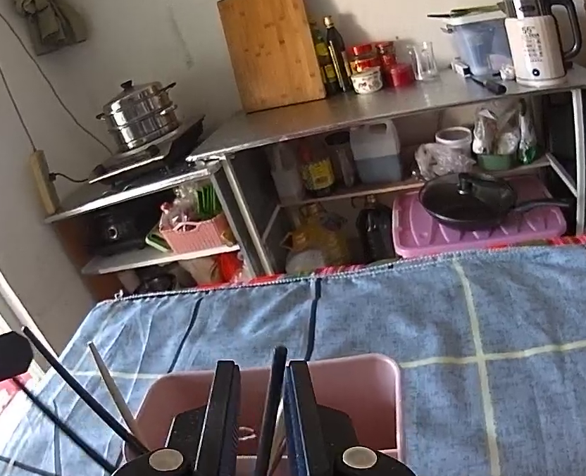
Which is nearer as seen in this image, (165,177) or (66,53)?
(165,177)

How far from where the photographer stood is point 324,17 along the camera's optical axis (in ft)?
4.489

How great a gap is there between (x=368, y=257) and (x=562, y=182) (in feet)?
2.594

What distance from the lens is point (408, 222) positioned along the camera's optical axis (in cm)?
135.1

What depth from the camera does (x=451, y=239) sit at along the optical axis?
1.208 metres

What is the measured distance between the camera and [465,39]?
1123mm

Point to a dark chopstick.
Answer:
(268, 427)

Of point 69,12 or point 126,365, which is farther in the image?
point 69,12

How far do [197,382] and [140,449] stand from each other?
5.4 cm

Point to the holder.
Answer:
[352,378]

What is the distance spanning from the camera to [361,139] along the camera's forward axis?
1.435 metres

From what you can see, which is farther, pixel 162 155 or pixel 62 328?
pixel 62 328

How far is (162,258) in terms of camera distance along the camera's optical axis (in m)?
1.424

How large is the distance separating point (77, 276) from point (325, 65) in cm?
121.0

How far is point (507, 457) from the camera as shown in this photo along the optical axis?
0.863ft

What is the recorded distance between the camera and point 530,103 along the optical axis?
1251 mm

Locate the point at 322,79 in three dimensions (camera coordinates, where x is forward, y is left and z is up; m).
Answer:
(1.407, -0.105, 0.540)

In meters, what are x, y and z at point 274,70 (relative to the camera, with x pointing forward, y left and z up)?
(1.437, 0.057, 0.587)

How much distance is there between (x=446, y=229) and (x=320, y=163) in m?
0.499
